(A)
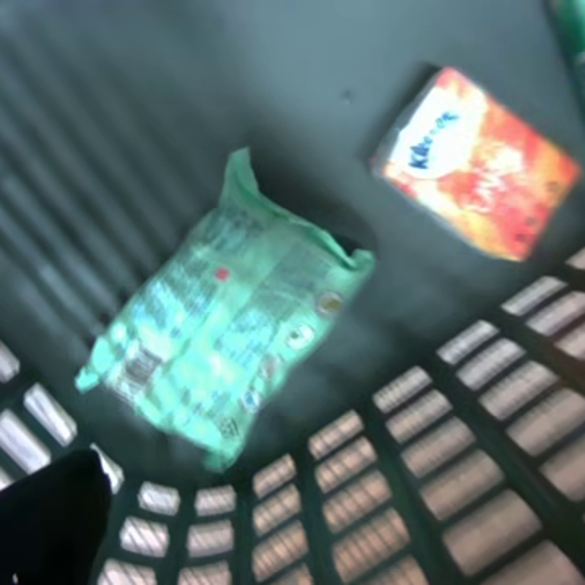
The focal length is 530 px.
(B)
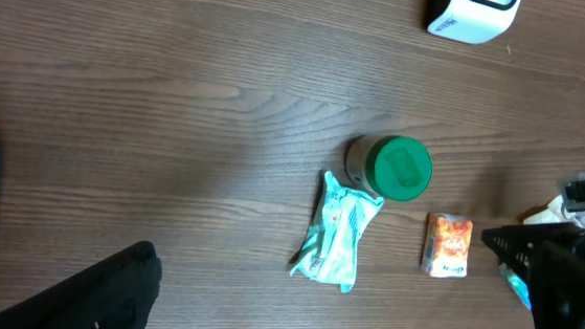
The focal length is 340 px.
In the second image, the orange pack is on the right.
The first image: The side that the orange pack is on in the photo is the right.
